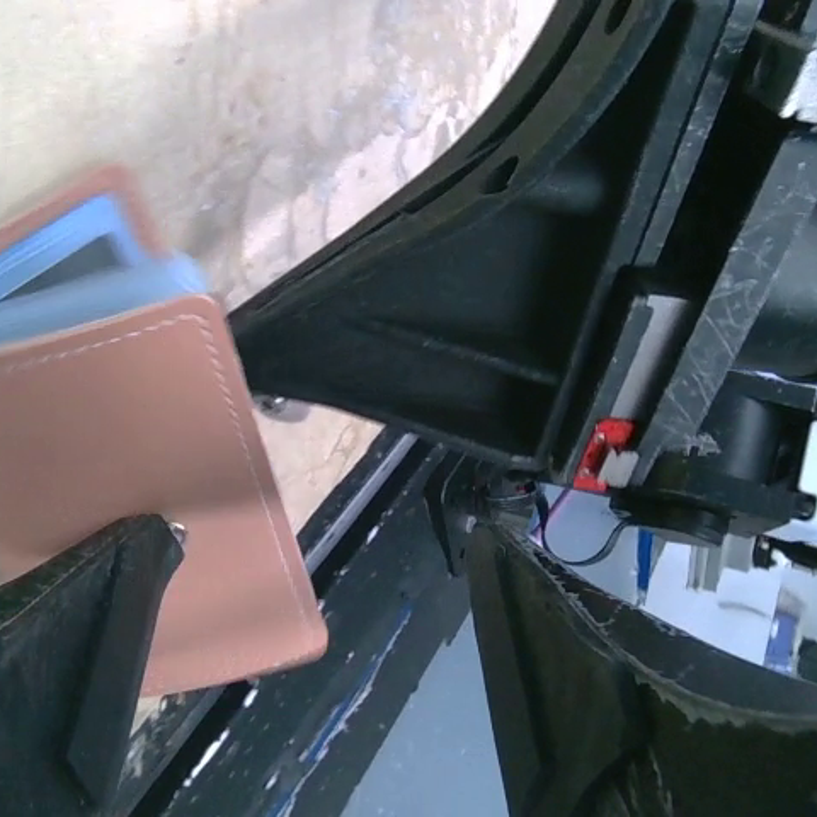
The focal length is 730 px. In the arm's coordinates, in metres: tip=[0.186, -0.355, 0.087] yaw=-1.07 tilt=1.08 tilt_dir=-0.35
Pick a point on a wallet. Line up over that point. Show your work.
Wallet: pixel (38, 366)
Where the gripper would land: (273, 523)
Gap right in the image ≈ -0.038 m
Gap up in the image ≈ 0.035 m
Image right, in the arm's axes = (cos(yaw), sin(yaw)) = (cos(-1.07), sin(-1.07)) = (0.480, -0.877)
Image up, in the arm's axes = (-sin(yaw), cos(yaw)) = (0.877, 0.480)
Move = gap right × image right + gap up × image up = -0.038 × (0.480, -0.877) + 0.035 × (0.877, 0.480) = (0.012, 0.050) m
New position = tip + move = (0.186, -0.355) + (0.012, 0.050) = (0.198, -0.305) m
Distance to move = √(0.012² + 0.050²) = 0.051 m
Lined up before moving (within 0.02 m)? 0.051 ≥ 0.02, so no
